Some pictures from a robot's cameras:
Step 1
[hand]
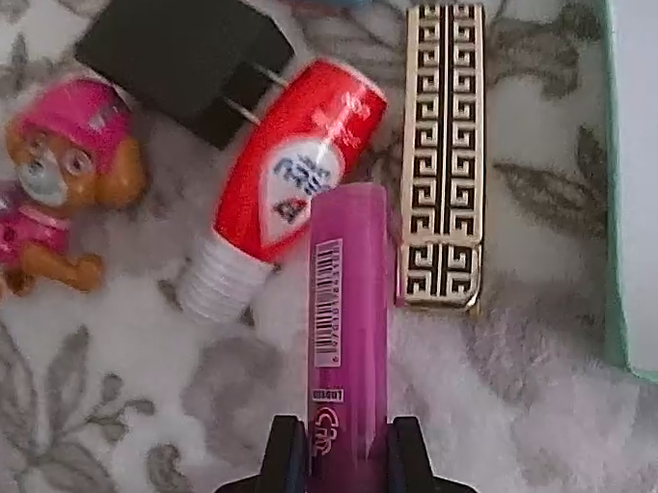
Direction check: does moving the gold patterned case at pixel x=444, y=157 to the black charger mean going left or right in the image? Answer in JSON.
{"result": "left"}
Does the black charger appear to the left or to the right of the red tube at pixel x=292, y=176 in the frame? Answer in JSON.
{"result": "left"}
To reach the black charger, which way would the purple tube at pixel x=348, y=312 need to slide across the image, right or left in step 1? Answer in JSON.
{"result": "left"}
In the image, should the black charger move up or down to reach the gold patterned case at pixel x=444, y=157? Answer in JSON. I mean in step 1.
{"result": "down"}
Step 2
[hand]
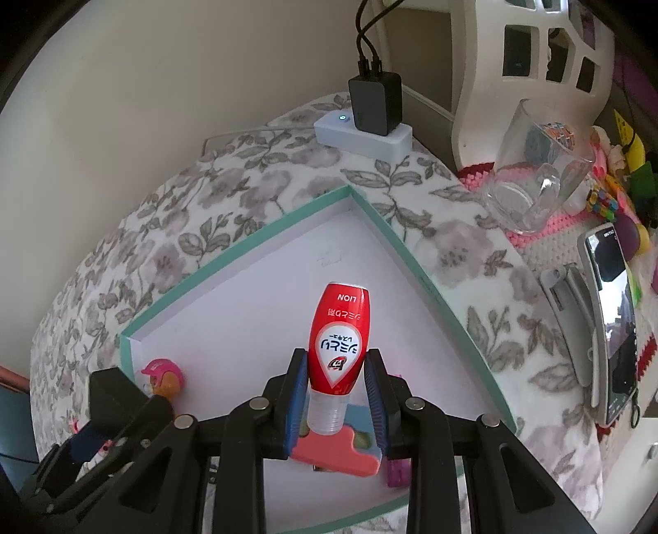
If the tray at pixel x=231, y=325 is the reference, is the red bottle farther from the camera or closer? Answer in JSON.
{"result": "closer"}
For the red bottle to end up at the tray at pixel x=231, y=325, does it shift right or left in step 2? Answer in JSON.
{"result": "left"}
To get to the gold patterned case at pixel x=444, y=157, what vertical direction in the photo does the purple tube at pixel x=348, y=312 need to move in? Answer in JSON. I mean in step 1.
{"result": "up"}
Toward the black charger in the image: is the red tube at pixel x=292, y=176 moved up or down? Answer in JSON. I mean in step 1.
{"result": "up"}
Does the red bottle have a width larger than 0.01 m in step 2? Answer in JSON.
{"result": true}
